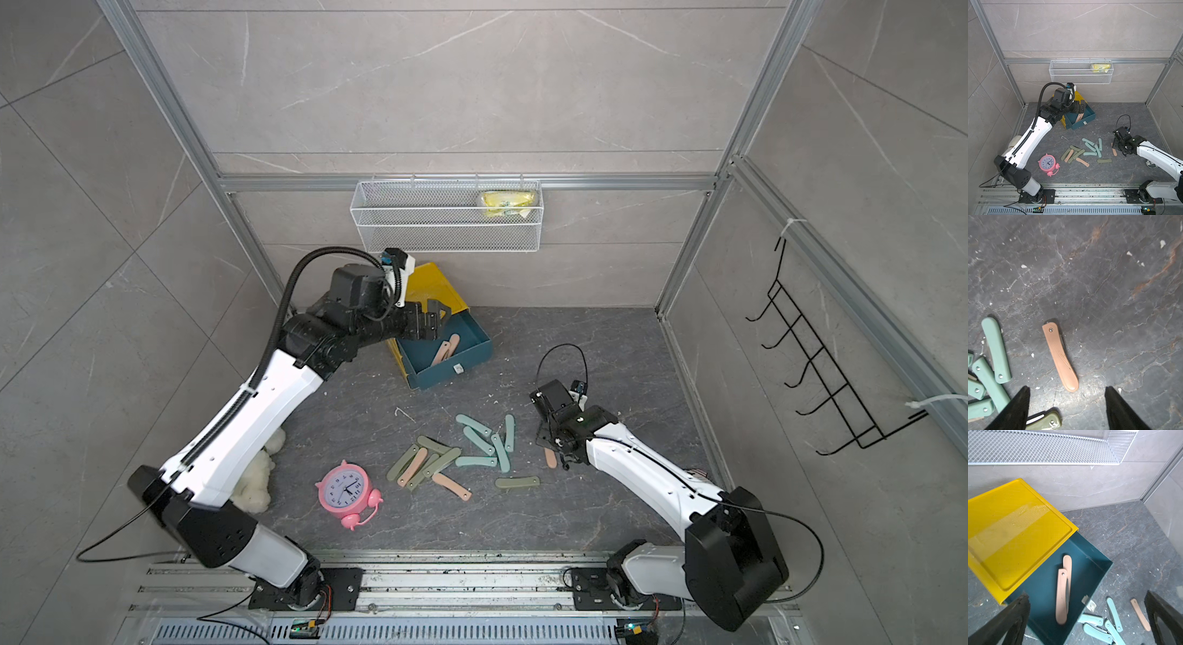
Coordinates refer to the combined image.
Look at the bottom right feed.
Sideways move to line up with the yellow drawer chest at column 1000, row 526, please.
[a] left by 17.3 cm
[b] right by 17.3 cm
a
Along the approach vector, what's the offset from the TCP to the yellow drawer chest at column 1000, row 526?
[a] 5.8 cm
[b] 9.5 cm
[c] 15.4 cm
c
